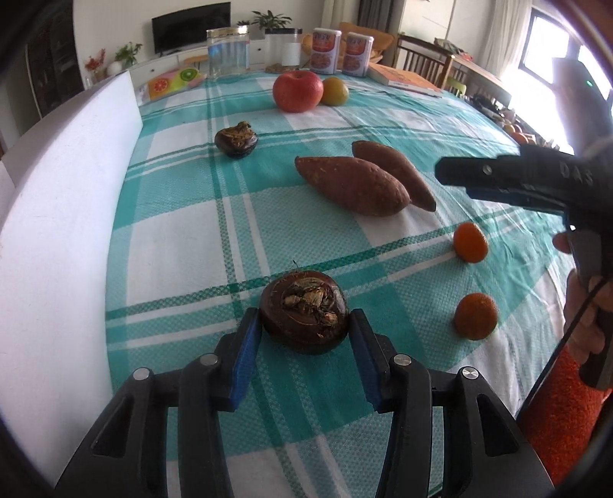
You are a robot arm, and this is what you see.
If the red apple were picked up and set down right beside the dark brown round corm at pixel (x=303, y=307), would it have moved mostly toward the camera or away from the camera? toward the camera
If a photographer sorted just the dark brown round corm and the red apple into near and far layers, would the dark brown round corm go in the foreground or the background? the foreground
